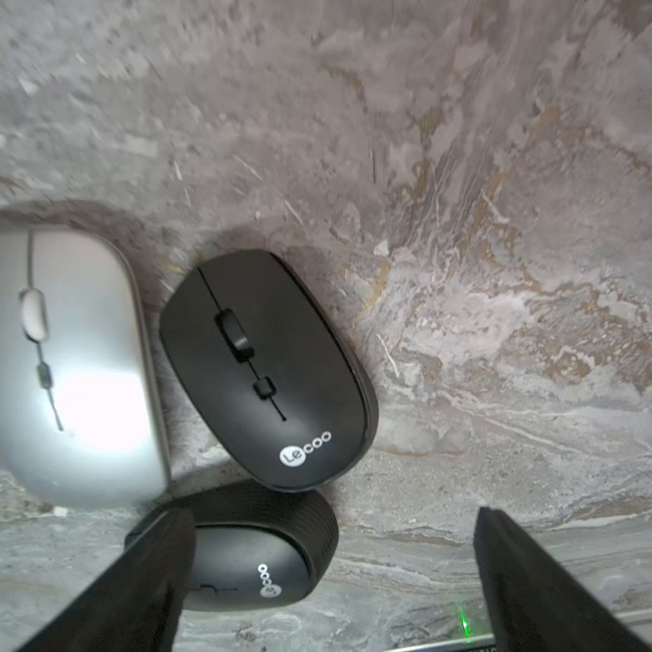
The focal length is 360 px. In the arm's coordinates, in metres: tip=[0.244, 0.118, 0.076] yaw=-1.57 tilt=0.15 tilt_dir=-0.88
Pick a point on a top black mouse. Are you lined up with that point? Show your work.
Top black mouse: at (276, 383)
Where the gripper would land: (327, 429)
Gap right in the picture: about -0.017 m
Gap up in the picture: about 0.018 m
Picture right, in the arm's axes = (cos(yaw), sin(yaw)) = (cos(-1.57), sin(-1.57)) = (0.001, -1.000)
Picture up, in the arm's axes = (-sin(yaw), cos(yaw)) = (1.000, 0.001)
Move = gap right * picture right + gap up * picture up = -0.017 * (0.001, -1.000) + 0.018 * (1.000, 0.001) = (0.018, 0.017) m
New position = tip + move = (0.244, 0.118) + (0.018, 0.017) = (0.262, 0.135) m
Length of the move = sqrt(0.018^2 + 0.017^2) = 0.025 m
Lined up (within 0.02 m)? 0.025 >= 0.02, so no
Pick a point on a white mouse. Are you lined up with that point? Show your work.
White mouse: at (48, 324)
Where the gripper would land: (327, 429)
Gap right in the picture: about -0.087 m
Gap up in the picture: about 0.039 m
Picture right, in the arm's axes = (cos(yaw), sin(yaw)) = (cos(-1.57), sin(-1.57)) = (0.001, -1.000)
Picture up, in the arm's axes = (-sin(yaw), cos(yaw)) = (1.000, 0.001)
Move = gap right * picture right + gap up * picture up = -0.087 * (0.001, -1.000) + 0.039 * (1.000, 0.001) = (0.039, 0.087) m
New position = tip + move = (0.244, 0.118) + (0.039, 0.087) = (0.283, 0.205) m
Length of the move = sqrt(0.039^2 + 0.087^2) = 0.095 m
Lined up (within 0.02 m)? 0.095 >= 0.02, so no
